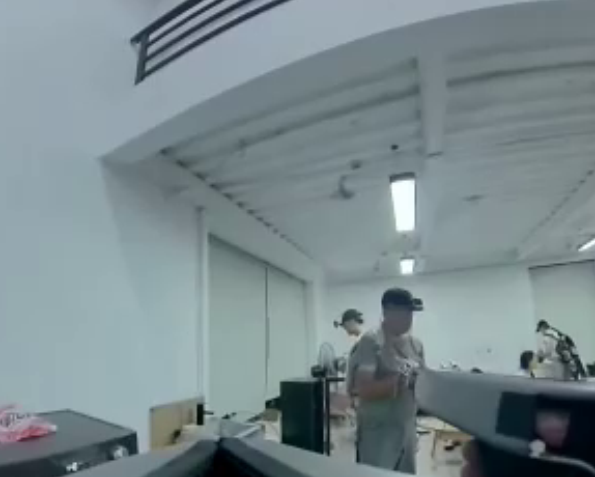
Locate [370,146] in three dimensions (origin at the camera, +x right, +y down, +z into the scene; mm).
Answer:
(581, -724, 2522)

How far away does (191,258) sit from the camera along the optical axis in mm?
2578

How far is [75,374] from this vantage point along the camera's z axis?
1.30 metres

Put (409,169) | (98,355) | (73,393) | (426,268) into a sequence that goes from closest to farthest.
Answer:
(73,393)
(98,355)
(409,169)
(426,268)

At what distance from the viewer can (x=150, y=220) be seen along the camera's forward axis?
2.16 meters

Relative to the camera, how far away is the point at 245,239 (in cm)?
356.5

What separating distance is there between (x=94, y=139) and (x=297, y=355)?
4462mm

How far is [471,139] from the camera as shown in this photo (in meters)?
2.49

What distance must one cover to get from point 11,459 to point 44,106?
1.87 m

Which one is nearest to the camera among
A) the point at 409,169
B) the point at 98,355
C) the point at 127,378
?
the point at 98,355

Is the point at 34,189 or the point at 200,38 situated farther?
the point at 200,38

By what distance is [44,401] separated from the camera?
3.553 feet

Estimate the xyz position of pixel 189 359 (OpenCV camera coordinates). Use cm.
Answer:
(-83.8, 98.0, 227.7)

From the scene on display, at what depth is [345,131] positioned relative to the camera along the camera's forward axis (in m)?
2.33

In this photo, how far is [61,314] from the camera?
1.31 meters

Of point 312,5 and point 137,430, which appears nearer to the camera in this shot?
point 312,5

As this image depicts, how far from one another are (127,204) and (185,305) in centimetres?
94.6

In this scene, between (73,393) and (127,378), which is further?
(127,378)

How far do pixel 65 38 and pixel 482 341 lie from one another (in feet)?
21.75

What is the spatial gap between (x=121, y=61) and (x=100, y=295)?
1.91 meters

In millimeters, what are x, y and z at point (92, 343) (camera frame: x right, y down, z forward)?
(-1154, 593, 1455)

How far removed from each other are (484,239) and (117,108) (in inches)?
204.15

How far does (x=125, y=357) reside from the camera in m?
1.67
